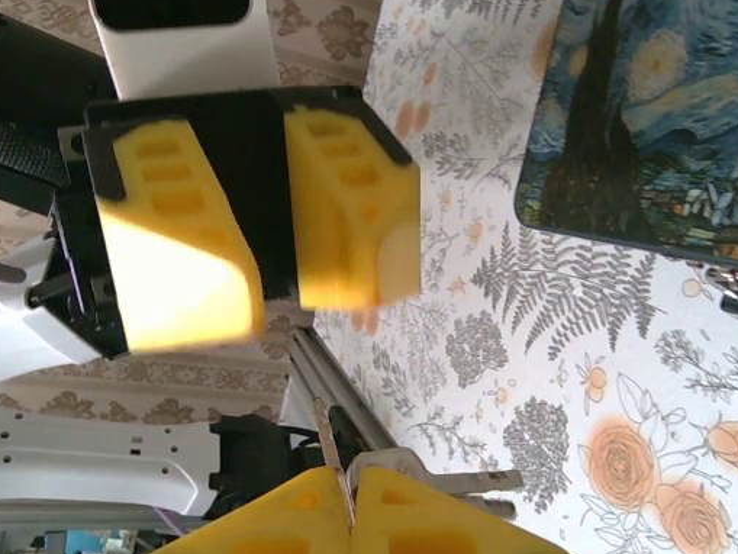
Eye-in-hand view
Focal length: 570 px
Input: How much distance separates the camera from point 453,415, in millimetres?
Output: That's 414mm.
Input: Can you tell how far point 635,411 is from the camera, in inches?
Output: I'd say 10.7in.
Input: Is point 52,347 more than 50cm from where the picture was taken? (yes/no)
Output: No
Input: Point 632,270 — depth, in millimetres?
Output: Its depth is about 285mm.
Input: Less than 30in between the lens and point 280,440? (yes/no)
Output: Yes
